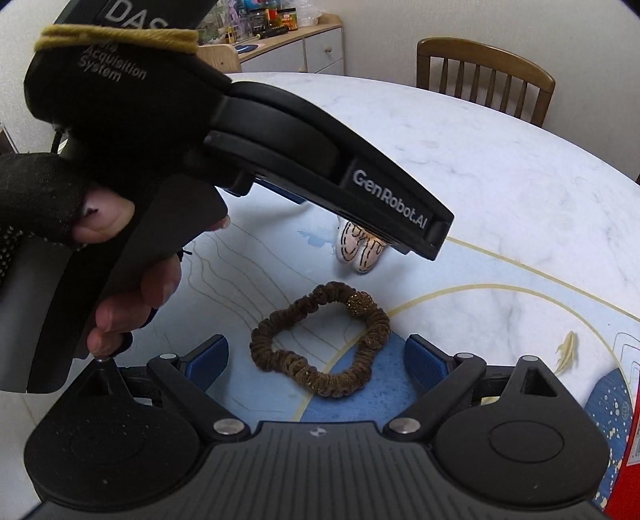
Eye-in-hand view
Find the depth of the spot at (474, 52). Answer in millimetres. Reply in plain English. The spot at (474, 52) lies at roughly 636 mm from the camera.
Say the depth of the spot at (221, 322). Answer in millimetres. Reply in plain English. The estimated depth of the spot at (221, 322) from the camera is 178 mm.
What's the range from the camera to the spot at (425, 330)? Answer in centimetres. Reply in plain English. The spot at (425, 330) has a depth from the camera of 16.5 cm.
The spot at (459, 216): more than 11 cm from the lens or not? Yes.
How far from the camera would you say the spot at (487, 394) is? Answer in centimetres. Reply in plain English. The spot at (487, 394) appears at a camera distance of 8.1 cm.
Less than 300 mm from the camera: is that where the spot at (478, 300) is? Yes.
